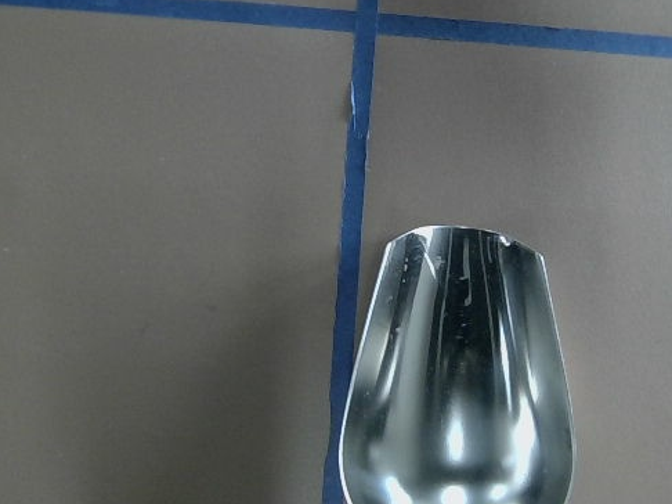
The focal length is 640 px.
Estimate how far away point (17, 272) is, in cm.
29.6
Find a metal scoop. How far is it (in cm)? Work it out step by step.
Position in the image: (456, 410)
Endpoints: (343, 420), (571, 420)
Size in pixels = 571 − 343 = 228 px
Actual size ≈ 10.3 cm
Distance = focal length × actual size / size in pixels = 640 × 10.3 / 228 = 28.9 cm
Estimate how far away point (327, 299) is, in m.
0.302
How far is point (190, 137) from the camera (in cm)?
29.9
